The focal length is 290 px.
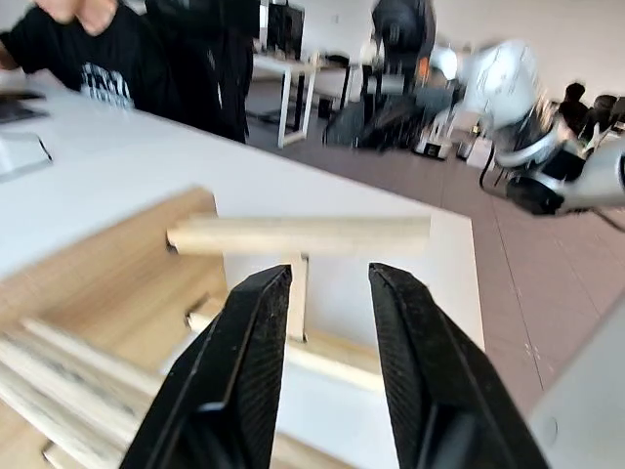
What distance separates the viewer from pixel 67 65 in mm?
855

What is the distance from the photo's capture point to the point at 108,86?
2.861 ft

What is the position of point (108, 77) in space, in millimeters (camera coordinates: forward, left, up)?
(863, 621, 511)

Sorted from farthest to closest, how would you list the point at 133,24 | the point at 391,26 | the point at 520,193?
the point at 133,24, the point at 520,193, the point at 391,26

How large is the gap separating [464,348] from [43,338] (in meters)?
0.194

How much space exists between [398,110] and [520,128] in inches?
5.84

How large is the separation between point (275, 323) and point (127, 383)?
0.104 m

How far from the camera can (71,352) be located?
14.5cm

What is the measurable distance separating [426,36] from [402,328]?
0.267 m

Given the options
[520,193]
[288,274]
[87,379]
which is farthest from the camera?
[520,193]

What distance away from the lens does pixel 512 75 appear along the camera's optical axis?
26.6 cm

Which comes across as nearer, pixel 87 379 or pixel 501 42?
pixel 87 379

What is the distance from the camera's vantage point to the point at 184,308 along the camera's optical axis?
267 mm

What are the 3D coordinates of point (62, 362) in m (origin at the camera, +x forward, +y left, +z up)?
(0.139, 0.123, -0.052)

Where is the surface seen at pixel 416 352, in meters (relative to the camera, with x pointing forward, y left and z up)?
(0.060, -0.019, -0.020)

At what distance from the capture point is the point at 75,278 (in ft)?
0.580

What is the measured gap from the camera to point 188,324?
0.280 meters

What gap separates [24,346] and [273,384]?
0.490 ft

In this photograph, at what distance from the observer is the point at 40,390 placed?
132 millimetres

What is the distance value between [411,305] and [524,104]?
0.318 meters

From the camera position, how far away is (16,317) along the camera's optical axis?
0.503ft

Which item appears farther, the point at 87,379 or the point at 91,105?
the point at 91,105
